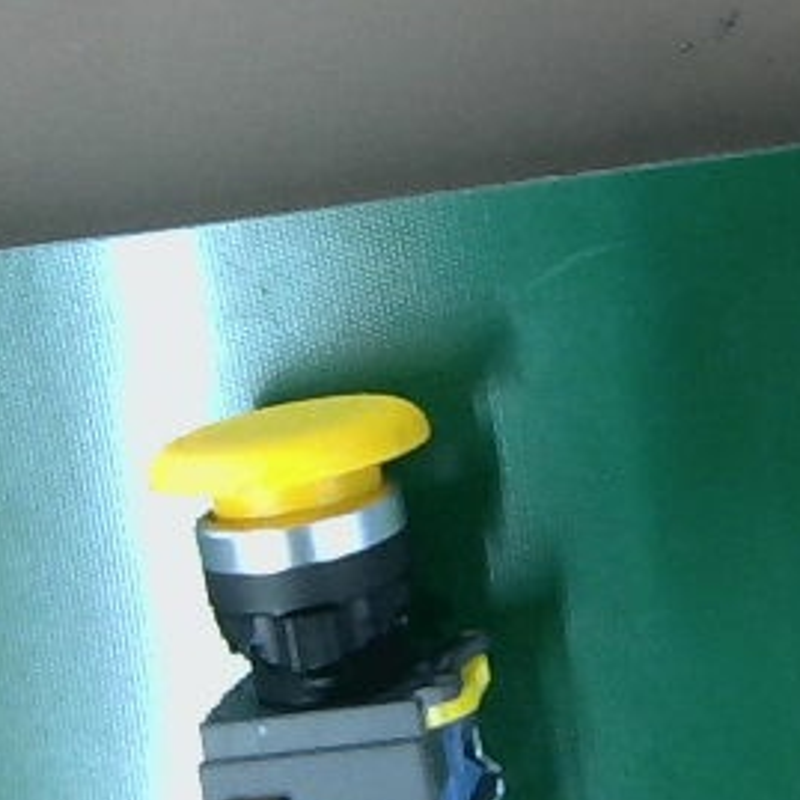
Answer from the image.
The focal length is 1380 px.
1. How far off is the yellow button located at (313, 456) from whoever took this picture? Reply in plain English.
The estimated depth of the yellow button located at (313, 456) from the camera is 19.3 centimetres.
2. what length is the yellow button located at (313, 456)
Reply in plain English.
The longest visible dimension of the yellow button located at (313, 456) is 3.8 centimetres.
